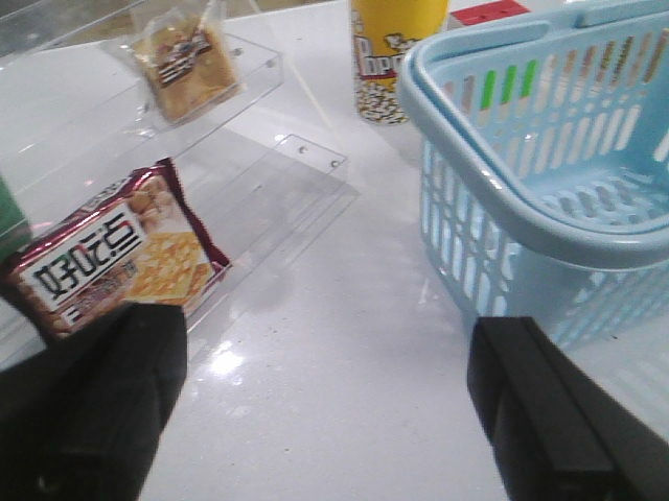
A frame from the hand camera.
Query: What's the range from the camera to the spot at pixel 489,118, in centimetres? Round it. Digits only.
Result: 45
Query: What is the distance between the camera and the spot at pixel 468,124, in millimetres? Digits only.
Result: 309
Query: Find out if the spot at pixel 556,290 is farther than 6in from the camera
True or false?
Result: true
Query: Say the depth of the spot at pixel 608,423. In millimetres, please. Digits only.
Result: 75
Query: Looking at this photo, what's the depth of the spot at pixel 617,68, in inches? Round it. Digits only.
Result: 18
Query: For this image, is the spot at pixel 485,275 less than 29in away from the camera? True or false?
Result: true
